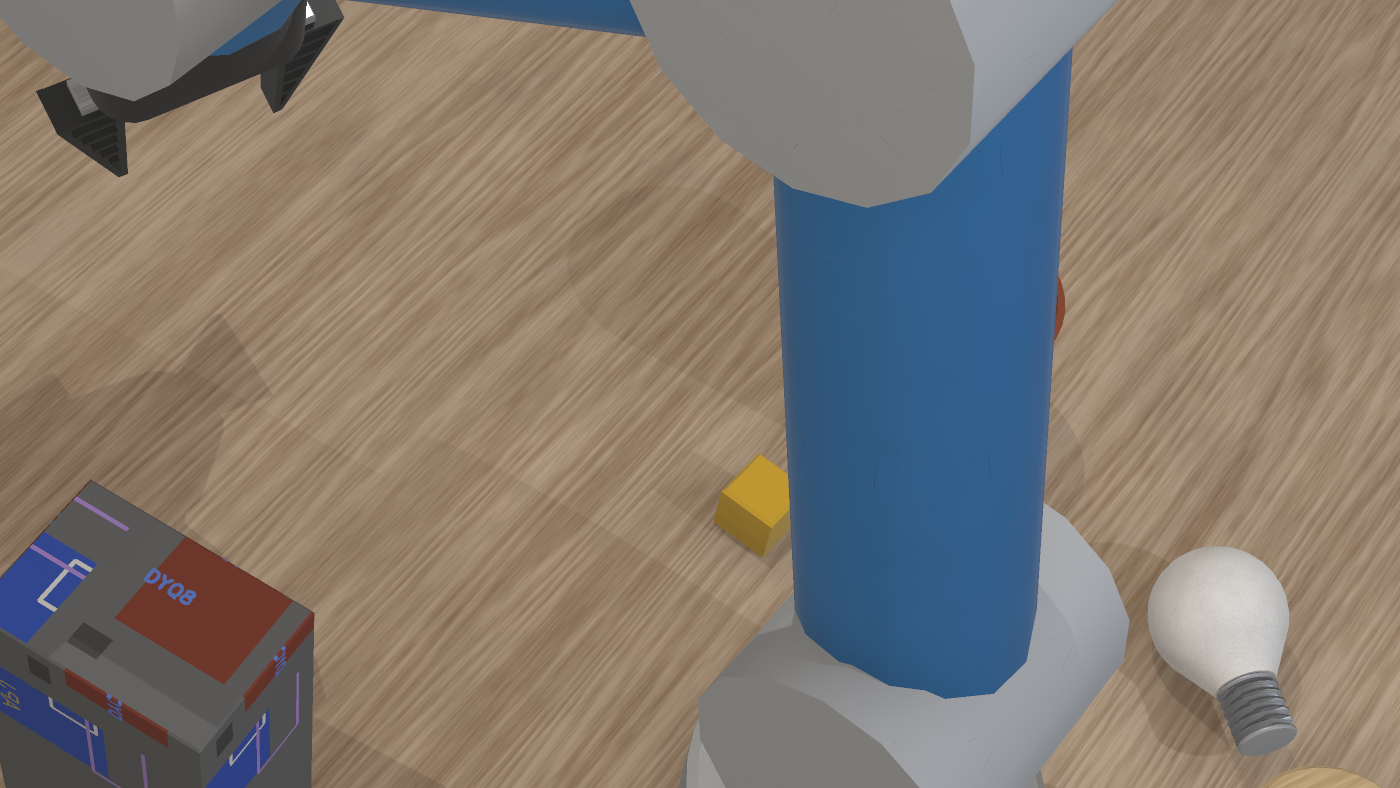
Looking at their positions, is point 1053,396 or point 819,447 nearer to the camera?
point 819,447

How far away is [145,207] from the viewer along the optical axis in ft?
3.65

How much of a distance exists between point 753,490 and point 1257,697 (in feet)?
0.73

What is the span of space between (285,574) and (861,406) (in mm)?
365

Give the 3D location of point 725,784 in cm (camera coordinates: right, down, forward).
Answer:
(0.9, 14.3, 89.6)

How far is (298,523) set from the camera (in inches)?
40.43

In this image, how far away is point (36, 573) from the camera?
806 mm

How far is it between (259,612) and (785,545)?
30.5 centimetres

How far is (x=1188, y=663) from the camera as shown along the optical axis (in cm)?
101.1

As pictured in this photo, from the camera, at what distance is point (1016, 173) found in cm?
66.5

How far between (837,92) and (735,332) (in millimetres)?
501

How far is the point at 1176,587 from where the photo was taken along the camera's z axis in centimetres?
101.3

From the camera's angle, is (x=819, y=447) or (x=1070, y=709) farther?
(x=1070, y=709)

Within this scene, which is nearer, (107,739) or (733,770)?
(107,739)

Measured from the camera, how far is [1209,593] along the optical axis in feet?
3.29

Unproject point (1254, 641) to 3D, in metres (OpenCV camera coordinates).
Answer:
(0.226, 0.101, 1.000)

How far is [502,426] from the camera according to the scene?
3.508 ft
